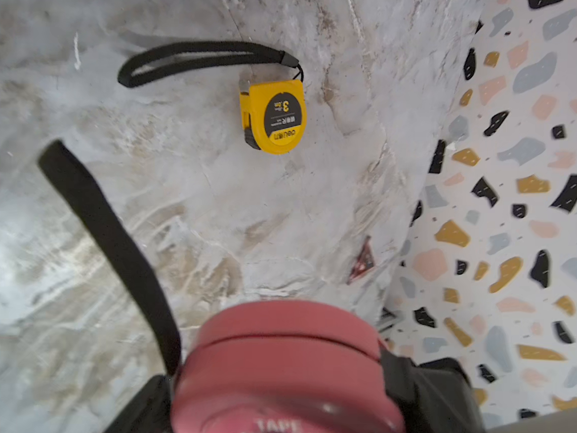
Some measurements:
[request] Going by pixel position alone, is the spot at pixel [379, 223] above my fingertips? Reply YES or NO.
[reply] YES
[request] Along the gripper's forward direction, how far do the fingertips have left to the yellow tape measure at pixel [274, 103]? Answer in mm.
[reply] roughly 204 mm
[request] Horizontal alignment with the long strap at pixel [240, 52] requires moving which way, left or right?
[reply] left
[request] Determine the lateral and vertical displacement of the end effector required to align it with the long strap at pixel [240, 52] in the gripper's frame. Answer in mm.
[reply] 35 mm left; 63 mm up
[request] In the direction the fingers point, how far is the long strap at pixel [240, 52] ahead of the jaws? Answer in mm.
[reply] roughly 212 mm
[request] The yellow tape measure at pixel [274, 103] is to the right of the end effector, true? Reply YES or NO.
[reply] NO
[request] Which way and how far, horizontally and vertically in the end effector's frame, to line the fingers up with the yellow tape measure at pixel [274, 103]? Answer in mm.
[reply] 10 mm left; 29 mm up
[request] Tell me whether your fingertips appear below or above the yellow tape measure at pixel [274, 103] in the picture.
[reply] below
